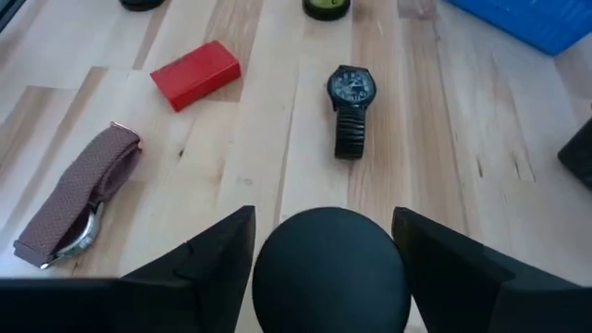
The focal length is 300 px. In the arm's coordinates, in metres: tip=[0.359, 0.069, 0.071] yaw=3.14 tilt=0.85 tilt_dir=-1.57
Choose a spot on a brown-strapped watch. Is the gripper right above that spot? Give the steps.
Brown-strapped watch: pixel (80, 193)
Where the gripper would land: (325, 219)
Gap right in the image ≈ -0.141 m
Gap up in the image ≈ 0.037 m
Image right, in the arm's axes = (cos(yaw), sin(yaw)) = (cos(3.14), sin(3.14)) = (-1.000, 0.002)
Image up, in the arm's axes = (-sin(yaw), cos(yaw)) = (-0.002, -1.000)
Move = gap right × image right + gap up × image up = -0.141 × (-1.000, 0.002) + 0.037 × (-0.002, -1.000) = (0.141, -0.037) m
Target = tip + move = (0.359, 0.069) + (0.141, -0.037) = (0.500, 0.032) m
Distance to move = √(0.141² + (-0.037)²) = 0.146 m
Lined up (within 0.02 m)? 0.146 ≥ 0.02, so no
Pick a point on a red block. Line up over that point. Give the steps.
Red block: pixel (195, 73)
Where the gripper would land: (325, 219)
Gap right in the image ≈ -0.088 m
Gap up in the image ≈ 0.138 m
Image right, in the arm's axes = (cos(yaw), sin(yaw)) = (cos(3.14), sin(3.14)) = (-1.000, 0.002)
Image up, in the arm's axes = (-sin(yaw), cos(yaw)) = (-0.002, -1.000)
Move = gap right × image right + gap up × image up = -0.088 × (-1.000, 0.002) + 0.138 × (-0.002, -1.000) = (0.088, -0.138) m
Target = tip + move = (0.359, 0.069) + (0.088, -0.138) = (0.447, -0.069) m
Distance to move = √(0.088² + (-0.138)²) = 0.164 m
Lined up before moving (within 0.02 m)? 0.164 ≥ 0.02, so no
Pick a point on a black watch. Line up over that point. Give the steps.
Black watch: pixel (351, 109)
Where the gripper would land: (325, 219)
Gap right in the image ≈ 0.029 m
Gap up in the image ≈ 0.101 m
Image right, in the arm's axes = (cos(yaw), sin(yaw)) = (cos(3.14), sin(3.14)) = (-1.000, 0.002)
Image up, in the arm's axes = (-sin(yaw), cos(yaw)) = (-0.002, -1.000)
Move = gap right × image right + gap up × image up = 0.029 × (-1.000, 0.002) + 0.101 × (-0.002, -1.000) = (-0.029, -0.101) m
Target = tip + move = (0.359, 0.069) + (-0.029, -0.101) = (0.330, -0.032) m
Distance to move = √((-0.029)² + (-0.101)²) = 0.105 m
Lined up before moving (within 0.02 m)? 0.105 ≥ 0.02, so no
